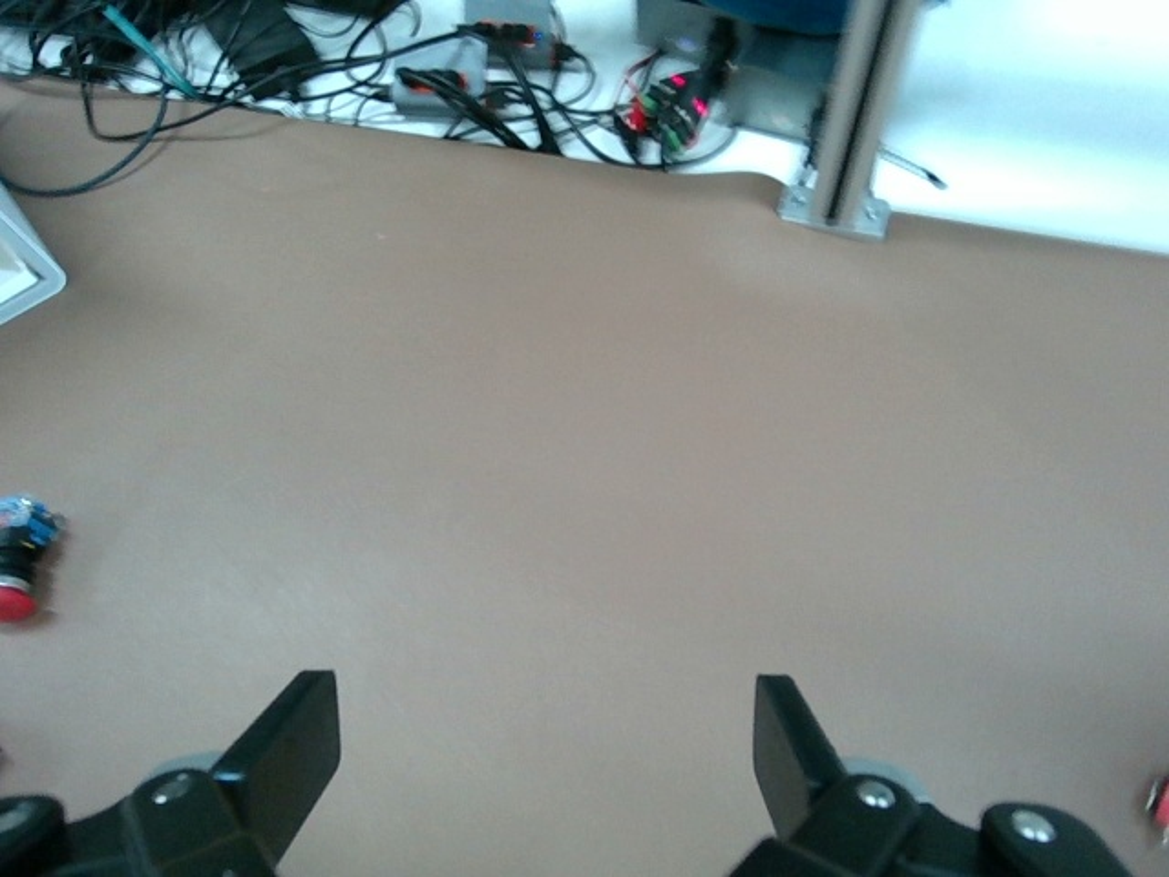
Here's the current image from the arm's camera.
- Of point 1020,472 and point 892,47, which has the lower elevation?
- Point 1020,472.
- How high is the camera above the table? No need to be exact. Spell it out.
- Forty-two centimetres.
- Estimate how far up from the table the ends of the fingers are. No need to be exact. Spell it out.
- Twenty-five centimetres.
